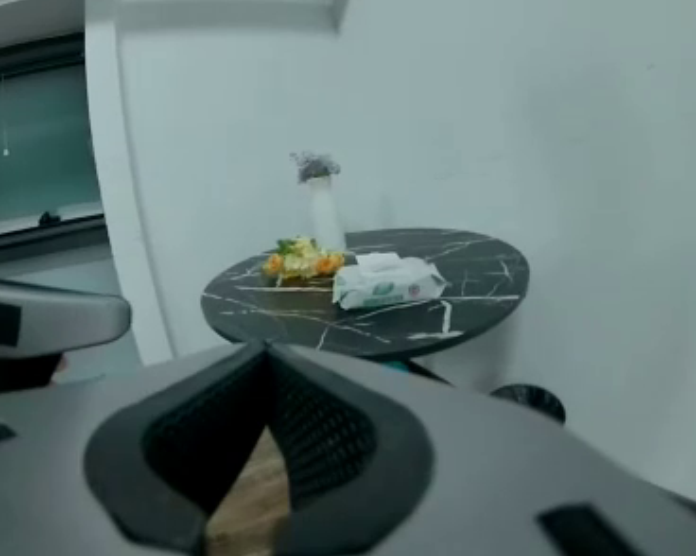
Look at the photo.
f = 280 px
Determine whether the pack at pixel <386, 282> is positioned at a distance of less than 90 cm from the camera. Return a boolean.
=> True
Quick check: how far is the pack at pixel <386, 282> from the surface at <55, 133>?
=> 150.0 cm.
How far is the surface at <248, 309> from me, looking through this camera?
=> 56.8 cm.
whats closer to the camera the surface at <532, 288> or the surface at <505, 57>
=> The surface at <505, 57>.
From this vantage point, how far off is the surface at <505, 95>?
=> 64.1 cm.
Camera-to-surface at <505, 195> range?
=> 77.0 cm.
From this vantage point, how far off is the surface at <55, 133>?
=> 73.9 cm.
